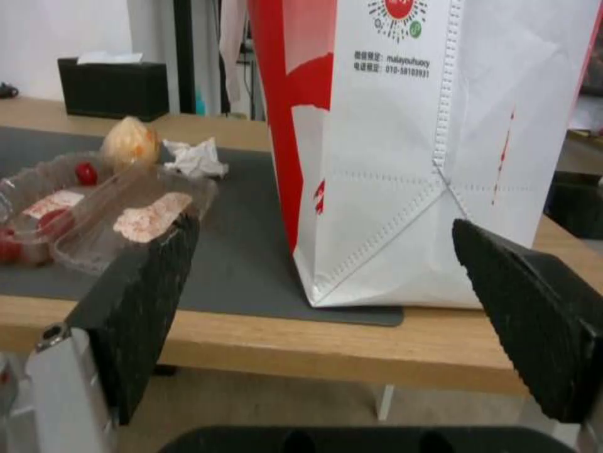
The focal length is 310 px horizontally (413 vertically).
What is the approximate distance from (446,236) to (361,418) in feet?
3.28

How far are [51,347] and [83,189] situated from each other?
42.8 cm

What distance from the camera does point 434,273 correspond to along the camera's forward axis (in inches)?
10.35

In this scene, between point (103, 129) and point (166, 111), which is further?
point (166, 111)

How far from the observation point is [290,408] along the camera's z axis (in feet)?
3.62

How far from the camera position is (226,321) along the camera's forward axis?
0.25 meters

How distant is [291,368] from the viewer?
23.7 cm

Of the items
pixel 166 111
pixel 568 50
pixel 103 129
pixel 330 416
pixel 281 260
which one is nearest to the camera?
pixel 568 50

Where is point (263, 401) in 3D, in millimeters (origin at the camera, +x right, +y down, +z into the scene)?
(-140, 476, 1108)

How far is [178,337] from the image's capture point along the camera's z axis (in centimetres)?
23.8

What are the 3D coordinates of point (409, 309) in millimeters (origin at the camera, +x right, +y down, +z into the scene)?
(99, 58, 284)

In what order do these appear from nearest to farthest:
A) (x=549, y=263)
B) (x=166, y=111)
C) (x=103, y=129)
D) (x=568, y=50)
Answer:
1. (x=549, y=263)
2. (x=568, y=50)
3. (x=103, y=129)
4. (x=166, y=111)

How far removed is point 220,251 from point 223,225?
5.0cm

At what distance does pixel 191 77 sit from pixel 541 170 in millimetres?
957

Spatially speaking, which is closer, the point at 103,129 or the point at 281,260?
the point at 281,260

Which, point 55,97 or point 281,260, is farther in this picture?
point 55,97

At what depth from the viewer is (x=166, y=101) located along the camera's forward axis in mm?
829

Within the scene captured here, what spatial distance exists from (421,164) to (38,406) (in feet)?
0.79

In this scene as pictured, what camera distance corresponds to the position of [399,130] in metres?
0.24

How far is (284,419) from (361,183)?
3.236ft

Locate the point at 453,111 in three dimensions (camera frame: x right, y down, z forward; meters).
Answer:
(0.115, -0.065, 0.233)

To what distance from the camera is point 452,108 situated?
0.23m

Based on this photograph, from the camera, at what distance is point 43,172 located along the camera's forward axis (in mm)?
379
